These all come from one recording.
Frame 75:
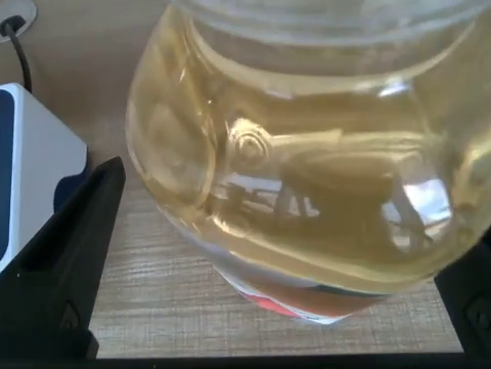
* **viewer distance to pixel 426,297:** 6 in
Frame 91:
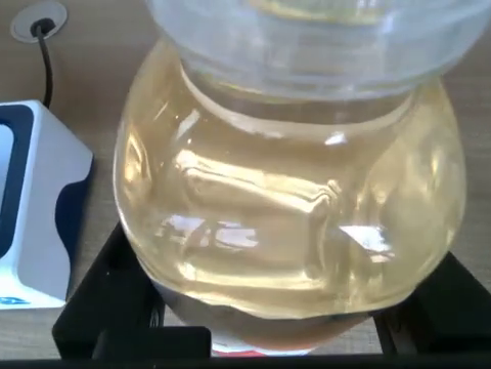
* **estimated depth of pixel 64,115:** 11 in
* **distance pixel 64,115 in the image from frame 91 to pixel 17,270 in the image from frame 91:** 6 in
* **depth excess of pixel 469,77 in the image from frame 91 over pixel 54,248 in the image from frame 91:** 3 in
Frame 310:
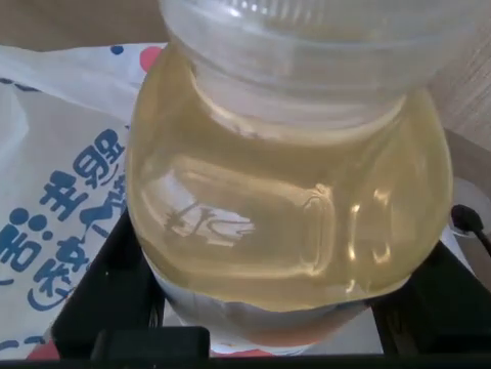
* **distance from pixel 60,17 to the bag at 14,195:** 13 in
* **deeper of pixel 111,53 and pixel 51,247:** pixel 51,247
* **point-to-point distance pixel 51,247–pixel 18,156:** 2 in
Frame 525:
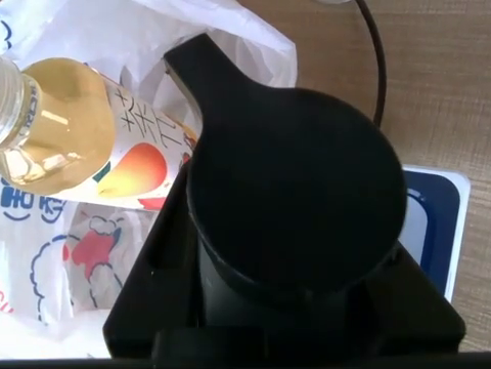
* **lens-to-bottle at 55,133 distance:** 5 in
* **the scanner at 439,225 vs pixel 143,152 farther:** pixel 143,152
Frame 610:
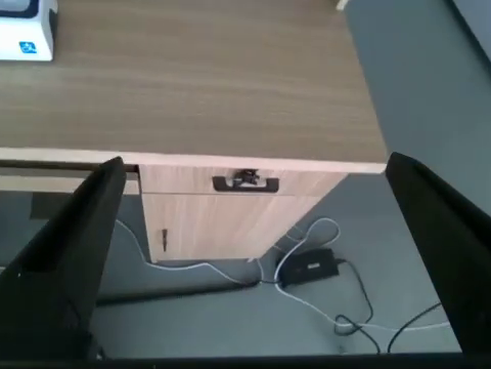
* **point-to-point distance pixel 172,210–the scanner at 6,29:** 15 in
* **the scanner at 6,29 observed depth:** 15 in
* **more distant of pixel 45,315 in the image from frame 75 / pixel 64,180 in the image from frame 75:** pixel 64,180 in the image from frame 75
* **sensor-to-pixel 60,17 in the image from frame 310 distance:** 15 in
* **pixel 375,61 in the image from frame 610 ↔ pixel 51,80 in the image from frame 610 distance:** 69 in
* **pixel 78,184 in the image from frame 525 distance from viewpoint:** 6 in
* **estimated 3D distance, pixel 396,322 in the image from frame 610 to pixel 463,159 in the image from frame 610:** 37 in
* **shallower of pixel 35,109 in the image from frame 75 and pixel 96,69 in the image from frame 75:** pixel 35,109 in the image from frame 75
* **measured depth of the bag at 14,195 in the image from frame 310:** 6 in
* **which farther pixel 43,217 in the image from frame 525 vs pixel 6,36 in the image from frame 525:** pixel 43,217 in the image from frame 525
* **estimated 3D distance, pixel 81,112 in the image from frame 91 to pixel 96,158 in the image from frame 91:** 2 in
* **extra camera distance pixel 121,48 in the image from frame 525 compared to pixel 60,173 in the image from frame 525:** 4 in
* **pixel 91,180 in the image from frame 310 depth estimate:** 8 in
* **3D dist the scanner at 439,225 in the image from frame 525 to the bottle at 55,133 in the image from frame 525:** 7 in
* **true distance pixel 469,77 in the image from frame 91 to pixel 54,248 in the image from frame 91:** 13 in
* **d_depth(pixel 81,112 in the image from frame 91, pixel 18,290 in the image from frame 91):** 5 in
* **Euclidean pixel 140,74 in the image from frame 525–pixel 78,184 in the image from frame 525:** 7 in
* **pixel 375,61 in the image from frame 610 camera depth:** 71 in
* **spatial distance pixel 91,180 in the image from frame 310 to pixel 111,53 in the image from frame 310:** 3 in
